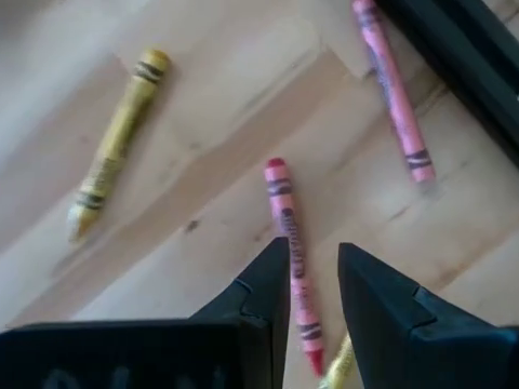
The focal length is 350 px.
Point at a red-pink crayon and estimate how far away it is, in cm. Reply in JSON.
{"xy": [278, 179], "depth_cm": 14.7}
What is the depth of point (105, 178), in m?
0.155
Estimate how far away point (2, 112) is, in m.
0.159
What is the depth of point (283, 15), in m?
0.148
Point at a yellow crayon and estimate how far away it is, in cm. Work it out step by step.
Location: (154, 64)
Opposite edges: (71, 240), (159, 50)
Size in the image = sqrt((159 - 71)**2 + (240 - 50)**2) = 209 px
True size ~ 9.3 cm
Depth = focal length * true size / size in the image = 350 * 9.3 / 209 = 15.6 cm
